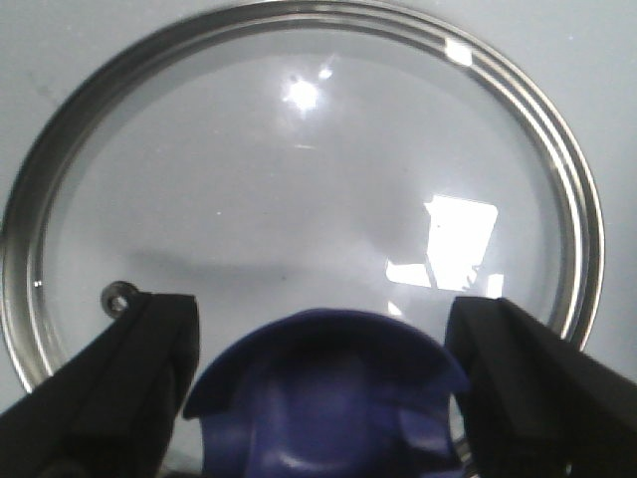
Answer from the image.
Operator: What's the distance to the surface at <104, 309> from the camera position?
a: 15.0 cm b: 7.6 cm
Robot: a
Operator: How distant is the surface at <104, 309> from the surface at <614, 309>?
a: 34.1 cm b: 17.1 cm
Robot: b
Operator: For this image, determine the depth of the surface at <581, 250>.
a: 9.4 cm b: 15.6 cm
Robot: b
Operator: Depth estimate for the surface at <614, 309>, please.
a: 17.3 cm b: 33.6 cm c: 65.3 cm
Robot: a
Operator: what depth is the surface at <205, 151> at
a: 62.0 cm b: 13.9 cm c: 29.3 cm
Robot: b
